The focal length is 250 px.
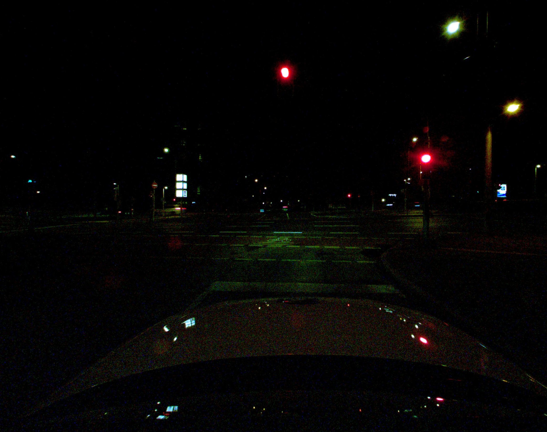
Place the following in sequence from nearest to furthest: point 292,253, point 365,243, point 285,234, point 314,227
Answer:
point 292,253 < point 365,243 < point 285,234 < point 314,227

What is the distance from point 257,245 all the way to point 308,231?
16.3 ft

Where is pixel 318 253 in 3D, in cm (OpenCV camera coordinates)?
(141, 117, 787)

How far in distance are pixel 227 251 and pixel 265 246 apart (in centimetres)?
145

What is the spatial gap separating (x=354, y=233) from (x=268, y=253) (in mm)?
6493

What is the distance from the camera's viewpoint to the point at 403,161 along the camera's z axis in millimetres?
46449

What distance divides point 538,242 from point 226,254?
1002cm

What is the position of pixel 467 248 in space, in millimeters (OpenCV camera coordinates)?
(6141, 1024, 7602)

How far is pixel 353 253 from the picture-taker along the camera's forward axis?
7743mm

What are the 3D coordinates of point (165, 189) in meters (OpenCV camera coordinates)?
(-25.62, -6.20, 62.28)

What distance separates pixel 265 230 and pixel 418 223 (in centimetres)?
1073

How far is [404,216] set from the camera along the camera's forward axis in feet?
71.5

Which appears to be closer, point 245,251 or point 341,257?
point 341,257

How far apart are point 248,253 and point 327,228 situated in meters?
8.48

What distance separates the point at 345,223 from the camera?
1788 centimetres

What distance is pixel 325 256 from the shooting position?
738 cm

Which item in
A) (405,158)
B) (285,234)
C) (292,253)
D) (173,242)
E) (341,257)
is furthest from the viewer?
(405,158)

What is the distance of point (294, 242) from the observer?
10029 mm

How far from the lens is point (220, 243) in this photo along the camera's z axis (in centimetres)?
1004

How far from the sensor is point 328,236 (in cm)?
1179

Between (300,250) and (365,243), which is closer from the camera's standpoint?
(300,250)

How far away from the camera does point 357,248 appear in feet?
28.2

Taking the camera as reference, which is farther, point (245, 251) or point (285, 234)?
point (285, 234)
